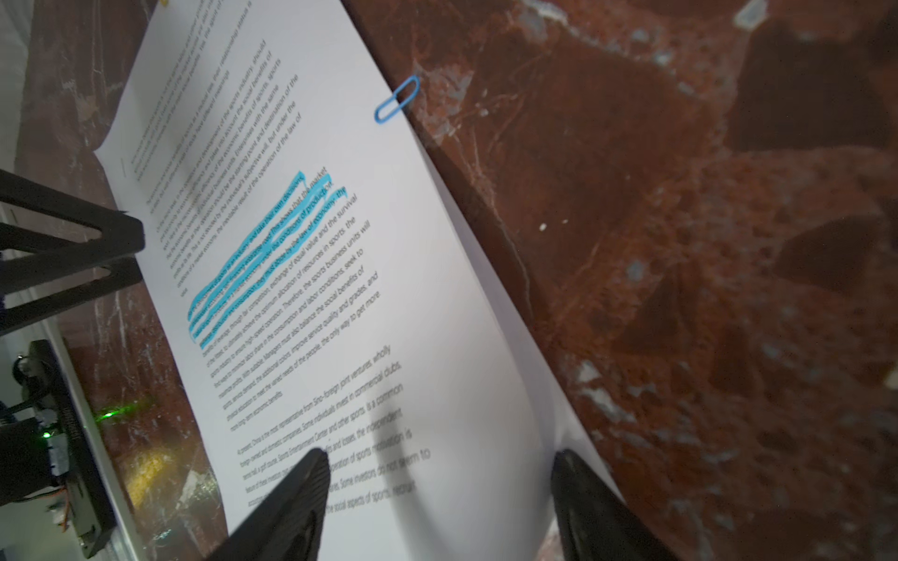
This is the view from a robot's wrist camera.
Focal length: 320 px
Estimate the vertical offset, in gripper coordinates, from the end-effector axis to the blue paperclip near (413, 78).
up by 3.9 inches
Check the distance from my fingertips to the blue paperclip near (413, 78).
approximately 4.7 inches
